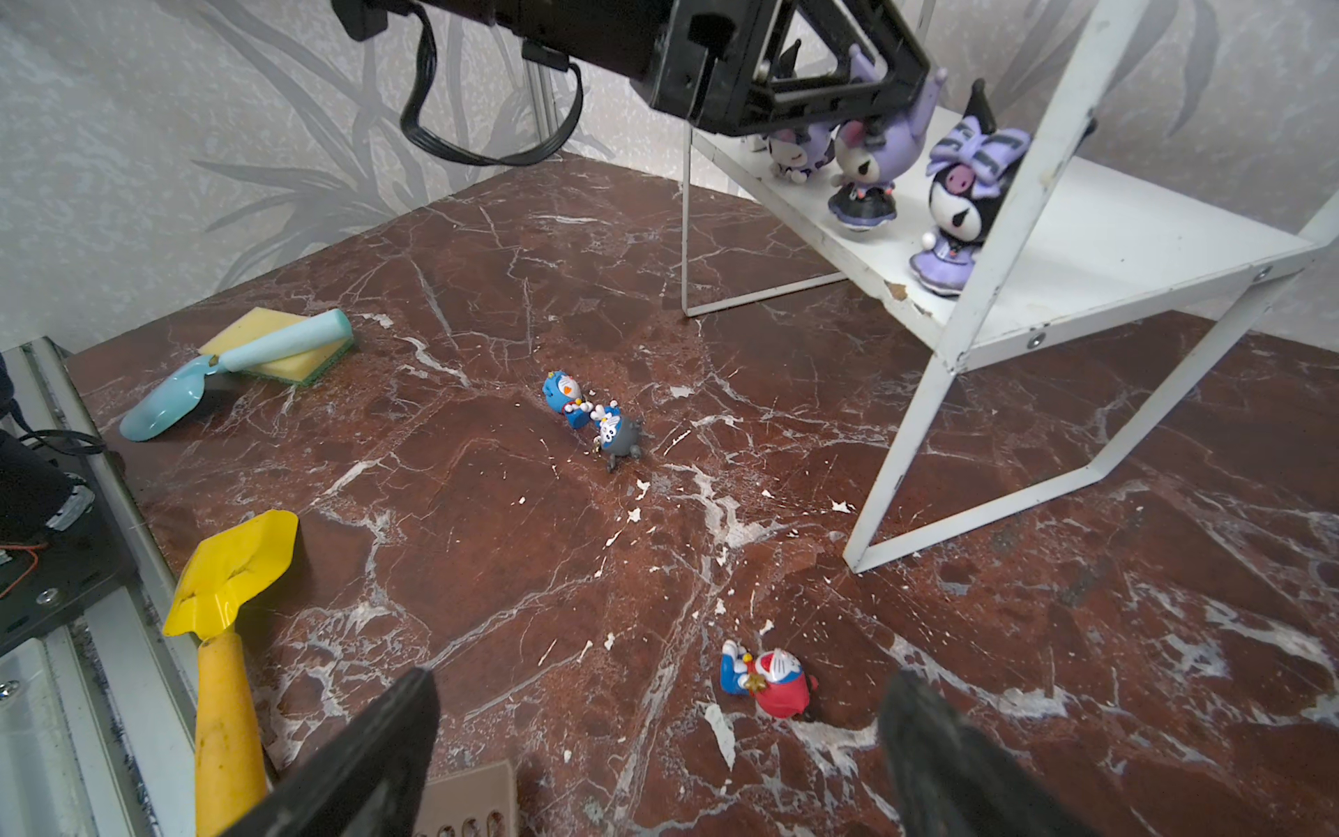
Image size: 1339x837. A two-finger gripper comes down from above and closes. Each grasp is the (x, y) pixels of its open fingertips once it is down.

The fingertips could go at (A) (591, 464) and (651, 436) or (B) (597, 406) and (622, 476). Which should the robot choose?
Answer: A

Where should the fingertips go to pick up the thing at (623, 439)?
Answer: [[587, 448], [645, 429]]

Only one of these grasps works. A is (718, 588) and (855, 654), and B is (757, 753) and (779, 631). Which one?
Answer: B

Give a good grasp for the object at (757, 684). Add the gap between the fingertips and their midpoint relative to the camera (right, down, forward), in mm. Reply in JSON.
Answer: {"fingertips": [[744, 731], [775, 639]], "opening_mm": 47, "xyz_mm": [57, 129, 248]}

